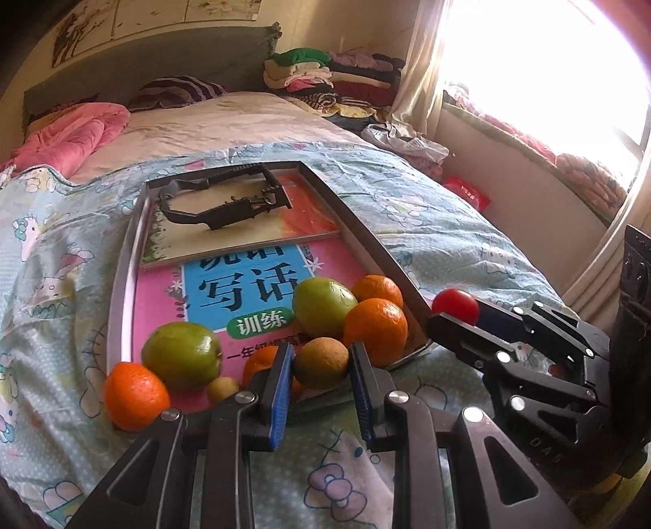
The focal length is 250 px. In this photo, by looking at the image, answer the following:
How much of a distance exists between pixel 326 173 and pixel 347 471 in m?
0.41

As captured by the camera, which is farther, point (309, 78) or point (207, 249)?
point (309, 78)

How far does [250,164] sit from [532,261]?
5.306 ft

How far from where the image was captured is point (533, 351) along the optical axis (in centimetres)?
20.1

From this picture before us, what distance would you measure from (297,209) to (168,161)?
0.965 feet

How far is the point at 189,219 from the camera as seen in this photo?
21.2 centimetres

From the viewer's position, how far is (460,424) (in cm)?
6.3

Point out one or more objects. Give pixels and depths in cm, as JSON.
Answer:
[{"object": "brownish-green kiwi", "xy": [321, 361], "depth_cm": 10.8}]

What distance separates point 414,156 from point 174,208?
136.1 cm

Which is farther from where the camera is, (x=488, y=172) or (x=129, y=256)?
(x=488, y=172)

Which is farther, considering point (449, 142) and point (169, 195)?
point (449, 142)

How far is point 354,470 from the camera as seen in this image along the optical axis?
12.6cm

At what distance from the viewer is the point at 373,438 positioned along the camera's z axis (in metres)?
0.07

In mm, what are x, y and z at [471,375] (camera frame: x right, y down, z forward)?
(119, 73, 166)

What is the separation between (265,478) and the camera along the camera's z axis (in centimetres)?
11.3

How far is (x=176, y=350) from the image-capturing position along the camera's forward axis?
0.12 m

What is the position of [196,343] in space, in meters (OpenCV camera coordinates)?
(-0.072, 0.034, 0.127)

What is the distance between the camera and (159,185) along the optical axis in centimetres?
26.2
